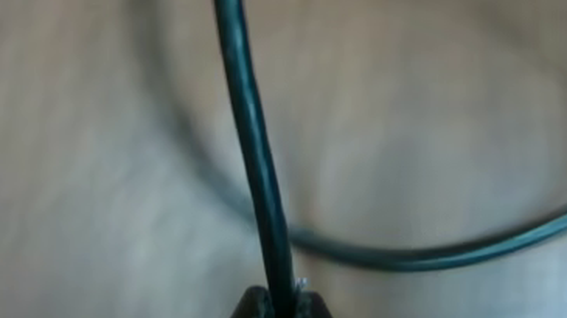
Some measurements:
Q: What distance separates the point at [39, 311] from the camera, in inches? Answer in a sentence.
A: From where the picture was taken, the point at [39, 311] is about 4.9 inches away.
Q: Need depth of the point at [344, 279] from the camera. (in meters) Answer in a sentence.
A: The point at [344, 279] sits 0.119 meters from the camera.
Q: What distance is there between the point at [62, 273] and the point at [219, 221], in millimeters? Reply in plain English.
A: Straight-line distance, the point at [62, 273] to the point at [219, 221]: 41 millimeters.
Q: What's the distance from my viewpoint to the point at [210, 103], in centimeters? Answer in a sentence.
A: From the viewpoint of this photo, the point at [210, 103] is 13.2 centimeters away.
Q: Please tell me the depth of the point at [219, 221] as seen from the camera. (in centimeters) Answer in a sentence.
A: The range from the camera to the point at [219, 221] is 12.5 centimeters.
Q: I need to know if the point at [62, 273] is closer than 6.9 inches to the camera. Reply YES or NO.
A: YES.
